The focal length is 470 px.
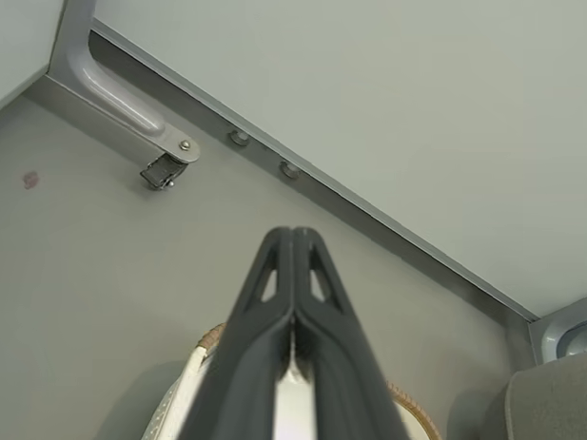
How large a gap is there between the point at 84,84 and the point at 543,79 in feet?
1.847

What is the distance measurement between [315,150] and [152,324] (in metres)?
0.355

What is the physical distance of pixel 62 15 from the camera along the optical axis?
49.2 cm

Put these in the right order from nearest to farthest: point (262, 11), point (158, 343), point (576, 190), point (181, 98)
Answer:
point (158, 343), point (262, 11), point (576, 190), point (181, 98)

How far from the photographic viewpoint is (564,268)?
79.2cm

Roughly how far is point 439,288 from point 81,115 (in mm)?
681

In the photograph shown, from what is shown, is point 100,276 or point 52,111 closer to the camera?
point 100,276

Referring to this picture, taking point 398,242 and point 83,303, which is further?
point 398,242

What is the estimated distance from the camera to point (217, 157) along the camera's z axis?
2.442 ft

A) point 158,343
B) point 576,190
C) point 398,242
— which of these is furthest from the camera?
point 398,242

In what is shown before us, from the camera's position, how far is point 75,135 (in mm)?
613

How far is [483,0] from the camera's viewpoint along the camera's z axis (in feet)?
1.740

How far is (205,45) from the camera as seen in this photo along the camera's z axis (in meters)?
0.630

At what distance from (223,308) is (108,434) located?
20.1cm

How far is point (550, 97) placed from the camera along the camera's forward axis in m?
0.594

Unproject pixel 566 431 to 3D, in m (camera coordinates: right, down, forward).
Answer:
(0.320, 0.248, 0.544)

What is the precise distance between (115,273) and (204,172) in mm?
229

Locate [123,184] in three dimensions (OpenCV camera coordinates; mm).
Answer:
(-226, -48, 615)

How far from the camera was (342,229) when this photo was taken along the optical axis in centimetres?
82.4

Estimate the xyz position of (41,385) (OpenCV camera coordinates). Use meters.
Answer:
(-0.241, 0.159, 0.437)

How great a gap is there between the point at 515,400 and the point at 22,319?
613 mm

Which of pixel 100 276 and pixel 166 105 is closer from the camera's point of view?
pixel 100 276

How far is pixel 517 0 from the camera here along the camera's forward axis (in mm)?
524
